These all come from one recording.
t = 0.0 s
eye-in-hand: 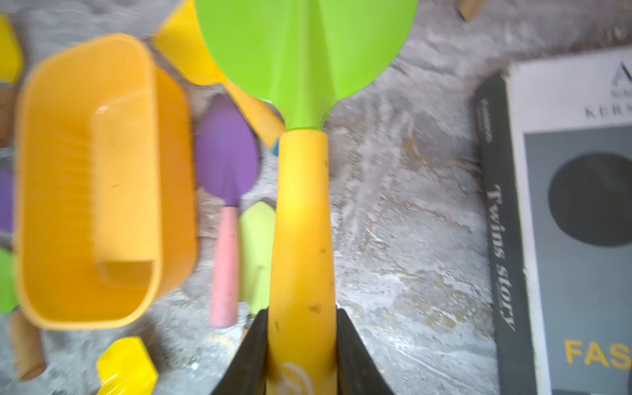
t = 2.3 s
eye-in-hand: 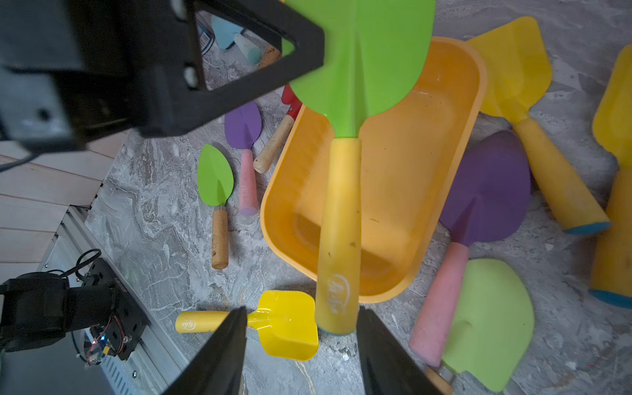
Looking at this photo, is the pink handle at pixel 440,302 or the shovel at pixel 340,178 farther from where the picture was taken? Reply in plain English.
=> Looks like the pink handle.
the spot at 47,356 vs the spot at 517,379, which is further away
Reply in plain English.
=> My answer is the spot at 47,356.
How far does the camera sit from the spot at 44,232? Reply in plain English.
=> Close to 53.9 centimetres.
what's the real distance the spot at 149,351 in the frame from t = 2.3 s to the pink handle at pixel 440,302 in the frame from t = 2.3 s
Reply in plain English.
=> It comes to 42.9 centimetres.
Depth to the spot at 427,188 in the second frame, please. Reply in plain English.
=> Roughly 24.3 centimetres.
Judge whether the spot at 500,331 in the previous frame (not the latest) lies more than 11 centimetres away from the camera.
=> yes
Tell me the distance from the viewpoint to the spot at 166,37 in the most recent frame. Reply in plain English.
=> Close to 7.4 centimetres.
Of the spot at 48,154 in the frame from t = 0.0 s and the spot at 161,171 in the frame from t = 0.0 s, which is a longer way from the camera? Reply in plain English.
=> That would be the spot at 48,154 in the frame from t = 0.0 s.
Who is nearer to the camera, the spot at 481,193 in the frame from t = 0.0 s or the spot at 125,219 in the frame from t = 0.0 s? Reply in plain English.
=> The spot at 481,193 in the frame from t = 0.0 s, I think.
